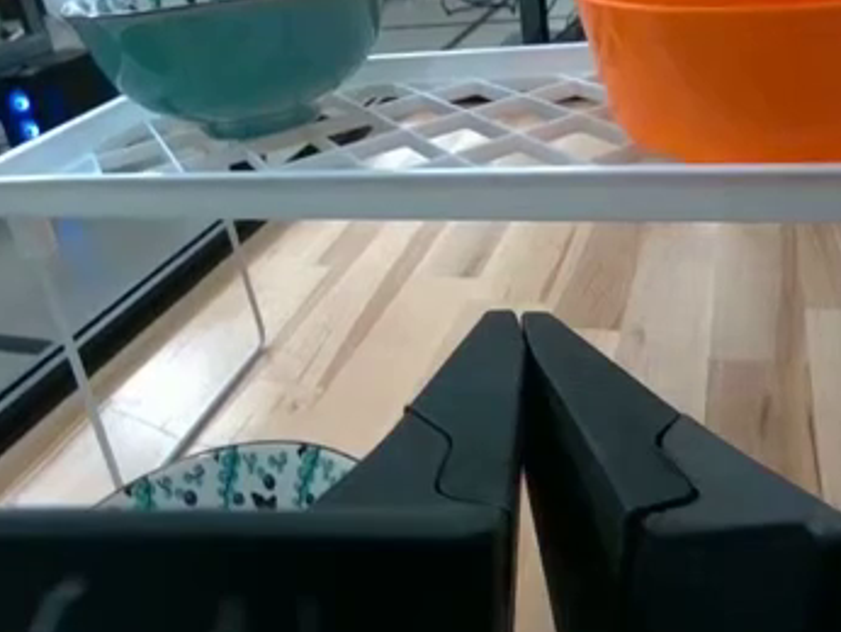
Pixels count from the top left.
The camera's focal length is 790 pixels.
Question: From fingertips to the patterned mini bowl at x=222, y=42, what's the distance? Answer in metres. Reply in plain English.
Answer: The straight-line distance between the gripper tips and the patterned mini bowl at x=222, y=42 is 0.187 metres.

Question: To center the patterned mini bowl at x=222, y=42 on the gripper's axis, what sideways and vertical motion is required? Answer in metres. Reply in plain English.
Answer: Aligning the claw with the patterned mini bowl at x=222, y=42 in the gripper's frame takes 0.088 metres to the left and 0.022 metres up.

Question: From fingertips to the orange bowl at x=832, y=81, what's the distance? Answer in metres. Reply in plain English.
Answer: The straight-line distance between the gripper tips and the orange bowl at x=832, y=81 is 0.120 metres.

